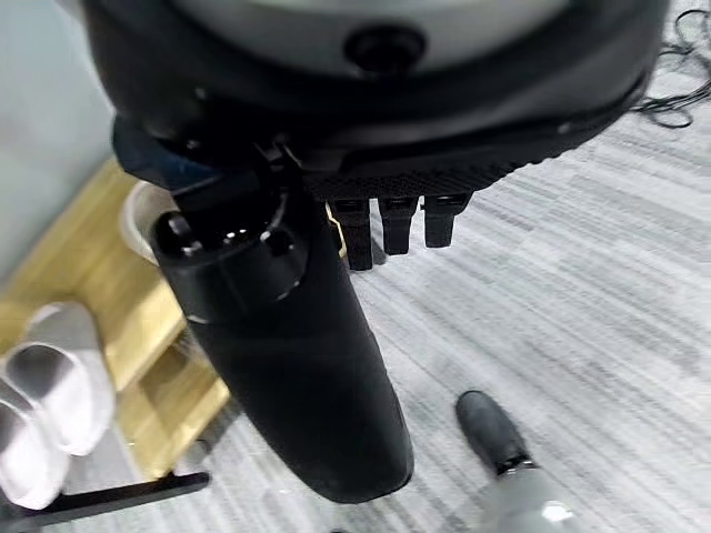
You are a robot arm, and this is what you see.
Q1. Measure how far the spot at (x=651, y=123) and the spot at (x=256, y=482) are from each other.
Options: 1.01 meters | 0.56 meters
A1. 1.01 meters

Q2. Estimate how far from the lens the spot at (x=644, y=388) is.
Options: 0.25 meters | 0.51 meters
A2. 0.51 meters

Q3. What's the camera-distance offset of the spot at (x=651, y=123) beyond the spot at (x=161, y=315)?
Options: 0.16 meters | 0.23 meters
A3. 0.23 meters

Q4. What's the distance from my viewpoint to the spot at (x=49, y=389)?
Options: 0.39 meters | 0.21 meters
A4. 0.39 meters

Q5. How far does the spot at (x=256, y=482) lie from the point of view of this shot?
Options: 1.18 meters | 0.63 meters
A5. 0.63 meters

